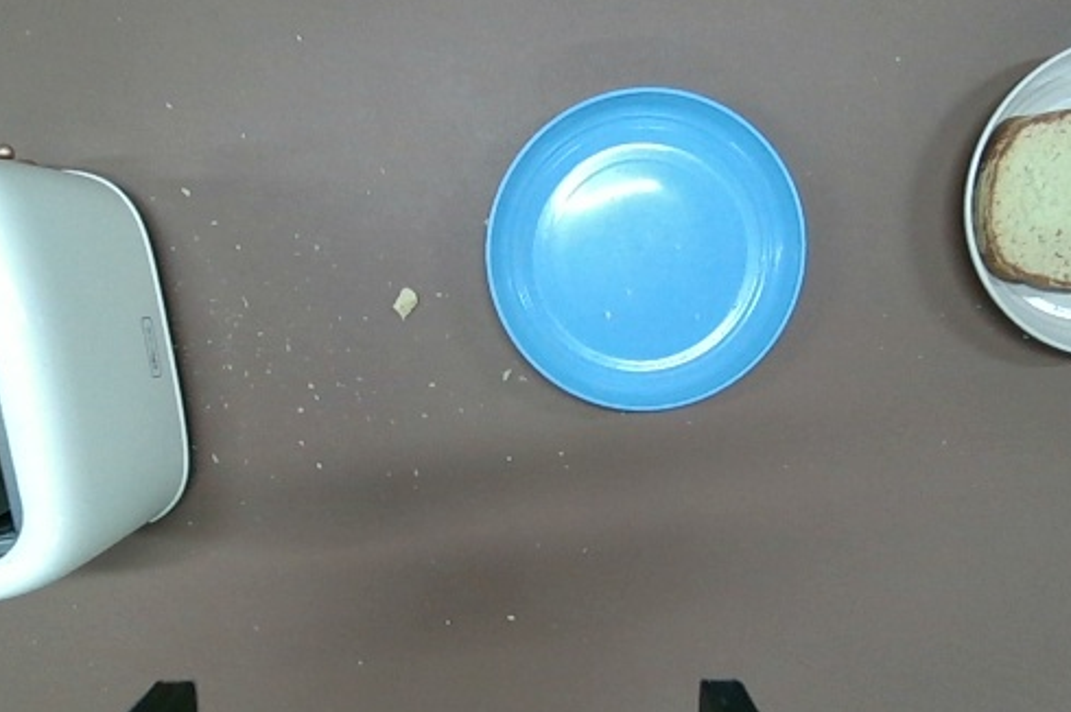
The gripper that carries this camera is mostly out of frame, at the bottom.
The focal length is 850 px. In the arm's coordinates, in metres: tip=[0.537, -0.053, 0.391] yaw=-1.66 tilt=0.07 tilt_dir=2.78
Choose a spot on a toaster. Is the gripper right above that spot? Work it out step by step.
Toaster: at (5, 276)
Going straight down, the gripper lands at: (502, 376)
Error right in the picture ≈ -0.228 m
Error up in the picture ≈ 0.076 m
Picture right, in the arm's axes = (cos(yaw), sin(yaw)) = (cos(-1.66), sin(-1.66)) = (-0.089, -0.996)
Picture up, in the arm's axes = (-sin(yaw), cos(yaw)) = (0.996, -0.089)
Move = error right × picture right + error up × picture up = -0.228 × (-0.089, -0.996) + 0.076 × (0.996, -0.089) = (0.096, 0.220) m
Goal = tip + move = (0.537, -0.053) + (0.096, 0.220) = (0.633, 0.167) m
Distance to move = √(0.096² + 0.220²) = 0.240 m
Lined up (within 0.02 m)? 0.240 ≥ 0.02, so no
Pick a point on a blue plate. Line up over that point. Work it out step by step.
Blue plate: at (645, 226)
Going straight down, the gripper lands at: (502, 376)
Error right in the picture ≈ 0.093 m
Error up in the picture ≈ 0.097 m
Picture right, in the arm's axes = (cos(yaw), sin(yaw)) = (cos(-1.66), sin(-1.66)) = (-0.089, -0.996)
Picture up, in the arm's axes = (-sin(yaw), cos(yaw)) = (0.996, -0.089)
Move = error right × picture right + error up × picture up = 0.093 × (-0.089, -0.996) + 0.097 × (0.996, -0.089) = (0.088, -0.101) m
Goal = tip + move = (0.537, -0.053) + (0.088, -0.101) = (0.625, -0.154) m
Distance to move = √(0.088² + (-0.101)²) = 0.134 m
Lined up already (within 0.02 m)? 0.134 ≥ 0.02, so no
